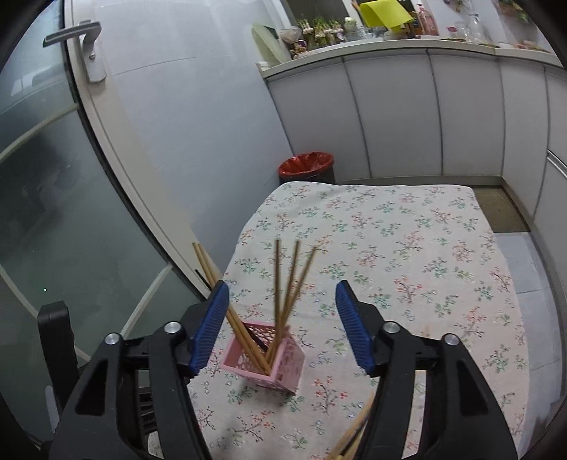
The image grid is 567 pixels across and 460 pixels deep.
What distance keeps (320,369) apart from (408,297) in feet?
0.607

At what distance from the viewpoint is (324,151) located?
1.073 m

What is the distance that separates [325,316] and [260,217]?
0.338 meters

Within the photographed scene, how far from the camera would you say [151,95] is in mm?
423

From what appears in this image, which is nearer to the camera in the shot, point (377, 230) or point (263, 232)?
point (377, 230)

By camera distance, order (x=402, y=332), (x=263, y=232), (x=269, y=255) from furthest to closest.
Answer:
(x=263, y=232)
(x=269, y=255)
(x=402, y=332)

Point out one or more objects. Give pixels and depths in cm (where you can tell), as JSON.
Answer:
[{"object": "table", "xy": [408, 248], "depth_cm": 38.6}, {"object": "red-lined bin", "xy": [307, 166]}, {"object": "glass door", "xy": [53, 198]}]

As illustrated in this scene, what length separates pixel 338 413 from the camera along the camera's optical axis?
0.686ft

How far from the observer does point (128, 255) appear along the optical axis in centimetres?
31.6

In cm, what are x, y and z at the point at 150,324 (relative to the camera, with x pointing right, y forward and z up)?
(-25.2, 33.0, -17.7)

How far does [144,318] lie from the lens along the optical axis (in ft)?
1.048

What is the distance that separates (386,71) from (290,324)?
3.327 ft

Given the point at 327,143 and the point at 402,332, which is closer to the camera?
the point at 402,332

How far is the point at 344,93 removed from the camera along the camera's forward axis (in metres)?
0.829

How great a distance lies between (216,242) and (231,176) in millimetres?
240

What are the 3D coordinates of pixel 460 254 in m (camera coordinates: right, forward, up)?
(0.342, 0.318, -0.046)

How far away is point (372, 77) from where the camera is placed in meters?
0.726

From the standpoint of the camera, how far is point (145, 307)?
12.77 inches
